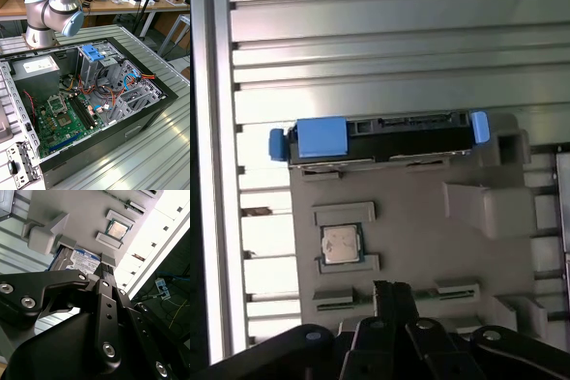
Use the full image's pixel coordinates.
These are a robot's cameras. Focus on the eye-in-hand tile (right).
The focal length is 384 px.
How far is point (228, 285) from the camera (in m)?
0.357
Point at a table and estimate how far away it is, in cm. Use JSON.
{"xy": [444, 13], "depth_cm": 37.0}
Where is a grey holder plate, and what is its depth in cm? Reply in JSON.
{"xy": [415, 207], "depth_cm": 35.4}
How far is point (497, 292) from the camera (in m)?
0.353
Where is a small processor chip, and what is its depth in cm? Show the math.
Location: (340, 246)
Edges: (322, 246), (361, 242)
Apparent size = sqrt((361 - 322)^2 + (246 - 242)^2) = 39 px
Real size ≈ 3.5 cm
Distance from the camera = focal length * real size / apparent size = 384 * 3.5 / 39 = 34.5 cm
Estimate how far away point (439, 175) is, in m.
0.355
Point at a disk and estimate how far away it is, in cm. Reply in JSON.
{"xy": [381, 136], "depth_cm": 20.8}
